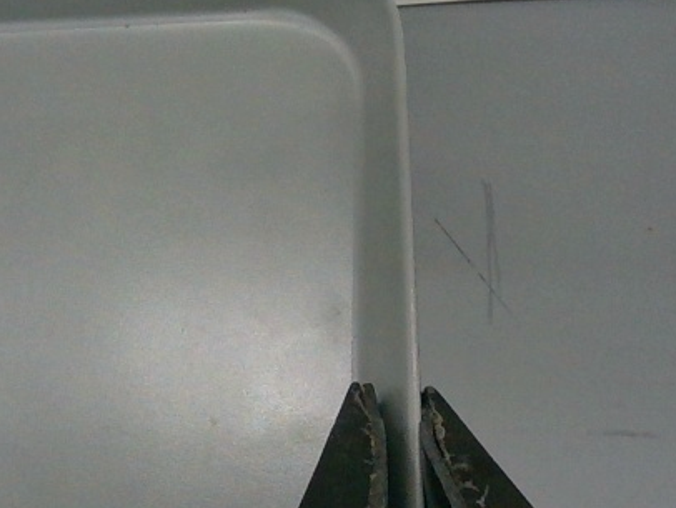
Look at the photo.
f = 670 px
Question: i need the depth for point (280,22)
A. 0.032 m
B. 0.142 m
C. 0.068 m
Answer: B. 0.142 m

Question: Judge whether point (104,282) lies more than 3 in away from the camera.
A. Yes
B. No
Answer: A. Yes

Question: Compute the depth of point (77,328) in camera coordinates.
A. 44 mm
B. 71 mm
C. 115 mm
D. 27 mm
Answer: C. 115 mm

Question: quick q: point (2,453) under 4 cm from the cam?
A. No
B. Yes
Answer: A. No

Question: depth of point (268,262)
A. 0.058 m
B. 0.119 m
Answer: B. 0.119 m

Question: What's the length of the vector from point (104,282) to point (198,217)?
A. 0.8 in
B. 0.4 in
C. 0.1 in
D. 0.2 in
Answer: A. 0.8 in

